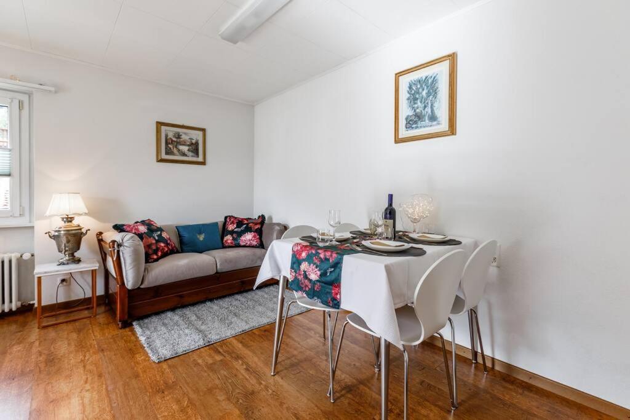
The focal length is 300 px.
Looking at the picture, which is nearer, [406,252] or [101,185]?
[406,252]

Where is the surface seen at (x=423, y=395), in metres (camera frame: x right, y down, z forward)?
(0.64, 1.09, 1.76)

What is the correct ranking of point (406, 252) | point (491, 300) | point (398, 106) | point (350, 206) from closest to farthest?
1. point (406, 252)
2. point (491, 300)
3. point (398, 106)
4. point (350, 206)

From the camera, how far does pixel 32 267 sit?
3023 millimetres

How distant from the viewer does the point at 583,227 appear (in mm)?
1707

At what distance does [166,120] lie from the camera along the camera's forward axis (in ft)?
12.3

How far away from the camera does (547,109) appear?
182 cm

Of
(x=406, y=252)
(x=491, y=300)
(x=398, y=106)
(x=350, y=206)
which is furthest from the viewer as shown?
(x=350, y=206)

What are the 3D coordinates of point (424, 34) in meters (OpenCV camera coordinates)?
(0.88, -1.42, 2.41)

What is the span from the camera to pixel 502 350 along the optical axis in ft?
6.66

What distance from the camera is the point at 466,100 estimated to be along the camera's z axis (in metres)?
2.19

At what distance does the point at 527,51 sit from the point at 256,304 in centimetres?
307

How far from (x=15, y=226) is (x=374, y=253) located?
11.6 ft

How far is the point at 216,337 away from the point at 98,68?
3.10 metres

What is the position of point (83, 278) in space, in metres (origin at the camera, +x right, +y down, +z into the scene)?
(-2.46, 0.73, 3.18)

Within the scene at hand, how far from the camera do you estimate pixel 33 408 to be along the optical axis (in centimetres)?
162

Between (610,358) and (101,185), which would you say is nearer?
(610,358)

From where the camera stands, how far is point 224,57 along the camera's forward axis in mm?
2992

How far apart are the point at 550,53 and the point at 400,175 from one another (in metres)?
1.24

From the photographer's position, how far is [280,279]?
6.19ft

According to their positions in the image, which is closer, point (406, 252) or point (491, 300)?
point (406, 252)

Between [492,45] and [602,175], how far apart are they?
3.55 ft

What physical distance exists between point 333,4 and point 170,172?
2.76m
